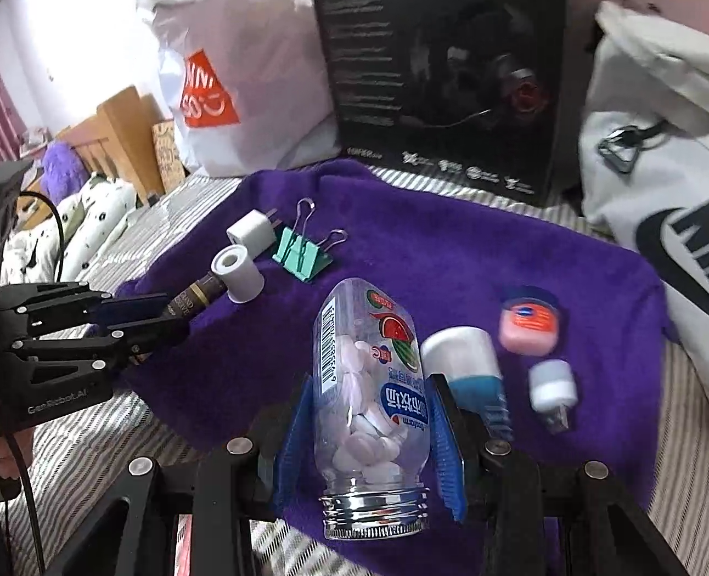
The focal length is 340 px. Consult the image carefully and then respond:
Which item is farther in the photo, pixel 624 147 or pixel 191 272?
pixel 191 272

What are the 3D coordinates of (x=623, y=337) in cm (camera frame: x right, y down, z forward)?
(15.5, 2.7, 14.8)

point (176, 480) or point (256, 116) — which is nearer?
point (176, 480)

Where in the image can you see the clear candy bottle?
(369, 405)

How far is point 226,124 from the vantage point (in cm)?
28.6

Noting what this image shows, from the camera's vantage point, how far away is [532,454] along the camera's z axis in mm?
134

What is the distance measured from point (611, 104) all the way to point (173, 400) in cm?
35.9

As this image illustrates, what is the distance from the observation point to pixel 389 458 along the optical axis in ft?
0.274

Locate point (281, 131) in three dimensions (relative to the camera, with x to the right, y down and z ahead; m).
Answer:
(-0.075, -0.157, 0.309)

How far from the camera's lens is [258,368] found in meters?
0.196

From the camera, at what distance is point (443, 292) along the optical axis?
0.681 feet

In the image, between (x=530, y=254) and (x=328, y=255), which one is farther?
(x=328, y=255)

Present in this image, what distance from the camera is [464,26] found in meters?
0.179

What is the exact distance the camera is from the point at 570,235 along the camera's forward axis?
0.595 feet

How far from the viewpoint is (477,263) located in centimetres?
21.4

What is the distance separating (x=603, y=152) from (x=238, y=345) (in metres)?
0.285

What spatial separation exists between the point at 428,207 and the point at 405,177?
0.101 m

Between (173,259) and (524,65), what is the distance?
300 mm
